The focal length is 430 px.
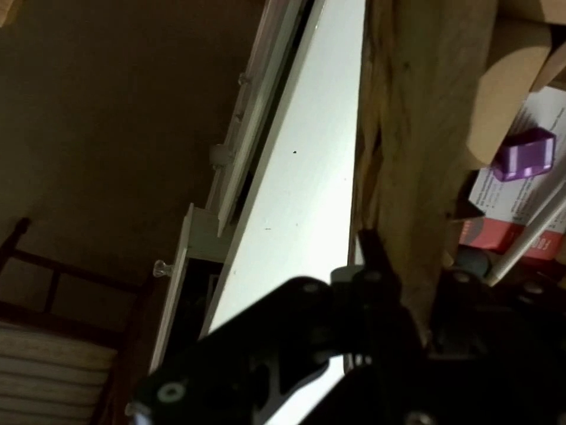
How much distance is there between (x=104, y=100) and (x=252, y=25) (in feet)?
1.68

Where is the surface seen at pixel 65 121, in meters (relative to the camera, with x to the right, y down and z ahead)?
(-0.682, -0.286, 1.409)

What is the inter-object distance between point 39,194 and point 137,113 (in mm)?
467

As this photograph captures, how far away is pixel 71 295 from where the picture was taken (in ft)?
5.38

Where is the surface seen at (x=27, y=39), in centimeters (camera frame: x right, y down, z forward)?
(-72.3, -49.0, 128.1)

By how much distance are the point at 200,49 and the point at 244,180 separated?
80.8 centimetres

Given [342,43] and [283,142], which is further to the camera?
[283,142]

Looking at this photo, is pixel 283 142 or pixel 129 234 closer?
pixel 283 142

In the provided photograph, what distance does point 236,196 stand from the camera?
0.68 metres

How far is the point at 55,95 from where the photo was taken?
1366 millimetres

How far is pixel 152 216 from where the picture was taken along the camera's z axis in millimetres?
1607

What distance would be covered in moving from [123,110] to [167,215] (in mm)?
401

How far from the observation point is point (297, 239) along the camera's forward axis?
1.894 ft

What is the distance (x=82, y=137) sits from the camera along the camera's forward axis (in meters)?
1.44

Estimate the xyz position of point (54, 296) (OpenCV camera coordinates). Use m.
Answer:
(-0.829, 0.304, 1.631)

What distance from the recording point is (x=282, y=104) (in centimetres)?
51.4

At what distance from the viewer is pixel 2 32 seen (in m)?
1.27

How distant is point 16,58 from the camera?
51.33 inches

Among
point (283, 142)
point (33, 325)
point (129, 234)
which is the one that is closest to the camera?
point (283, 142)

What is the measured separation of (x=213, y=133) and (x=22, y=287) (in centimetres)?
93.1

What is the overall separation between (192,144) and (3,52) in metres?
0.57

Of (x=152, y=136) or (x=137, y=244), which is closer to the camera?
(x=152, y=136)

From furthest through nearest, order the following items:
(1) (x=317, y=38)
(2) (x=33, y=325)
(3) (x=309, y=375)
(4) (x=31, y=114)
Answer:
(4) (x=31, y=114)
(2) (x=33, y=325)
(1) (x=317, y=38)
(3) (x=309, y=375)
